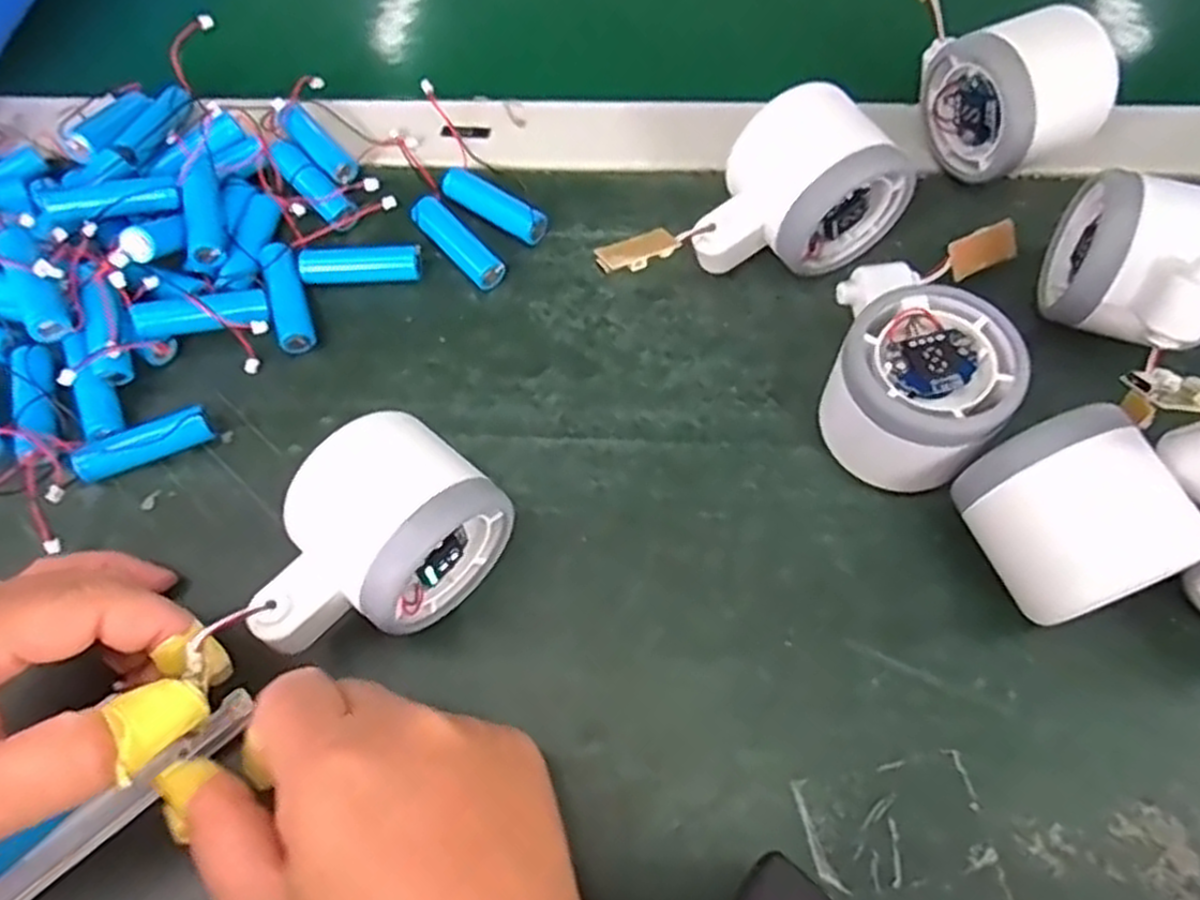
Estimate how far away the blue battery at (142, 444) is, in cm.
31.4
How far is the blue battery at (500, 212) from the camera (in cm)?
35.7
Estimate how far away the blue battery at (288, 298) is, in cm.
34.3
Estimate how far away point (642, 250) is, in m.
0.304
